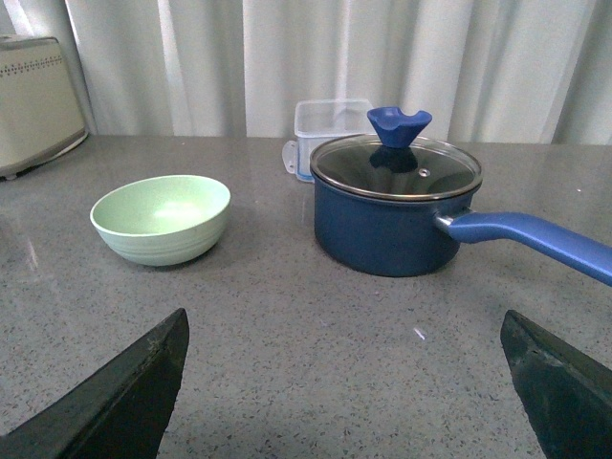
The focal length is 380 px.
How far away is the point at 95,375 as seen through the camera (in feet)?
0.240

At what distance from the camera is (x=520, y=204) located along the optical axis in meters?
0.510

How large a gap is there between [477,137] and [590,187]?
252 mm

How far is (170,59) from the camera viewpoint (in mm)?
680

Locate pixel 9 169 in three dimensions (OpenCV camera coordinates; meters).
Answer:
(-0.439, -0.095, 0.557)

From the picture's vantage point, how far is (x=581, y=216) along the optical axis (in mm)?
480

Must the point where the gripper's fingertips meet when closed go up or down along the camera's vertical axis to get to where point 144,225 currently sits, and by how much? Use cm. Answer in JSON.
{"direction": "up", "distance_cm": 3.3}

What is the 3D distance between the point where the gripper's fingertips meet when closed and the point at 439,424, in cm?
18.3

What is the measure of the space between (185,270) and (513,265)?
329 mm

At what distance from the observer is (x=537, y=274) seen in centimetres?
36.8

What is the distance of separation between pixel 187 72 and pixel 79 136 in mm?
243

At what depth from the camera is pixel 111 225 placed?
37.8 cm

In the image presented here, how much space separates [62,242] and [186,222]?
140mm

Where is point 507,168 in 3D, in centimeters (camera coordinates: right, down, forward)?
(32.7, -10.7, 61.7)

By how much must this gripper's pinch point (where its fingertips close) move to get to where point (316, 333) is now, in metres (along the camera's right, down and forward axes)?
(0.001, 0.056, 0.203)

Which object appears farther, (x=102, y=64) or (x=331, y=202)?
(x=102, y=64)

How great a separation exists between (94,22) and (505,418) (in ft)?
2.630

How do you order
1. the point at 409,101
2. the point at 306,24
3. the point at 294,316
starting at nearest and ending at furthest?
the point at 294,316
the point at 306,24
the point at 409,101

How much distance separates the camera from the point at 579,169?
615mm

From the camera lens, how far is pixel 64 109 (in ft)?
2.202

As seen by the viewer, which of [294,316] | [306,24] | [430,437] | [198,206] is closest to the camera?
[430,437]

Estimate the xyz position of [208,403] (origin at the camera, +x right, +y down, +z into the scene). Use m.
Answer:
(-0.065, 0.112, 0.251)

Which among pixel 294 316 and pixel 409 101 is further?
pixel 409 101

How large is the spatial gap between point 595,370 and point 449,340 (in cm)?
23.3

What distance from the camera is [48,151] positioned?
0.628 metres

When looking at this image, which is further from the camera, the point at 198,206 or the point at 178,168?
the point at 178,168

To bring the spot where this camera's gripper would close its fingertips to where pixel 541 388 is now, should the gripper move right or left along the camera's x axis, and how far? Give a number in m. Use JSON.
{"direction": "right", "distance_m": 0.045}
